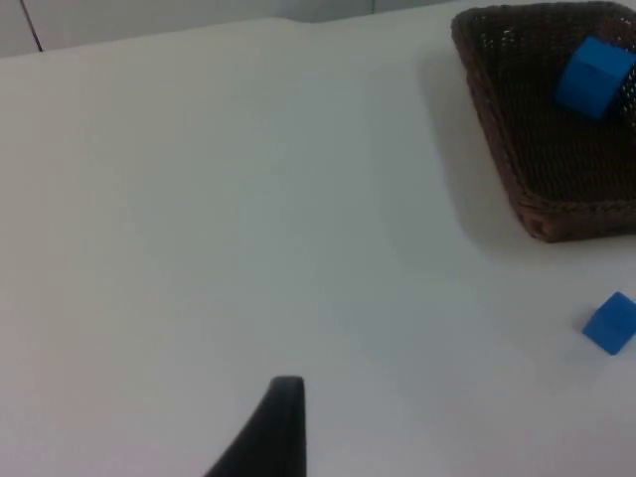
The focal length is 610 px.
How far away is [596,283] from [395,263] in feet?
0.522

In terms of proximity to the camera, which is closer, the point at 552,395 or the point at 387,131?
the point at 552,395

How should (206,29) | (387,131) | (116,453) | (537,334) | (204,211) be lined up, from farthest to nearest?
(206,29), (387,131), (204,211), (537,334), (116,453)

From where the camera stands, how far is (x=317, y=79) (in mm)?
660

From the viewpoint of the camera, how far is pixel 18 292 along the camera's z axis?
0.476 m

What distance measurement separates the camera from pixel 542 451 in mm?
399

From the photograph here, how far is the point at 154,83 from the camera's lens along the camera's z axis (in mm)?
651

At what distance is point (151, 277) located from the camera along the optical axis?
0.487m

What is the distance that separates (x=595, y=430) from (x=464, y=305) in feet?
0.403

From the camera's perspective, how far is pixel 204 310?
1.532 ft

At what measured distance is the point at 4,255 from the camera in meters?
0.499

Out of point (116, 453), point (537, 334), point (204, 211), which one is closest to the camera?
point (116, 453)

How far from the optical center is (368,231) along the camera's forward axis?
52.1 centimetres

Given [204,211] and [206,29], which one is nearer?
[204,211]

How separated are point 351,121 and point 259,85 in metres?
0.112

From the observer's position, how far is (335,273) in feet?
1.610

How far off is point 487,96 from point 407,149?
0.296 feet

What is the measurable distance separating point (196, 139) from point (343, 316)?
0.247 m

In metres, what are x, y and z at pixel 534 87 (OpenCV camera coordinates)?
(0.217, -0.165, 0.629)

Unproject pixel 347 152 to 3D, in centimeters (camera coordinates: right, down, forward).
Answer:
(2.4, -9.3, 58.5)

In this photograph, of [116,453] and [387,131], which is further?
[387,131]

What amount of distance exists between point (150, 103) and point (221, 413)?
575 mm

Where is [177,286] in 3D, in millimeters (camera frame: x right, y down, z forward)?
(-114, 29, 481)
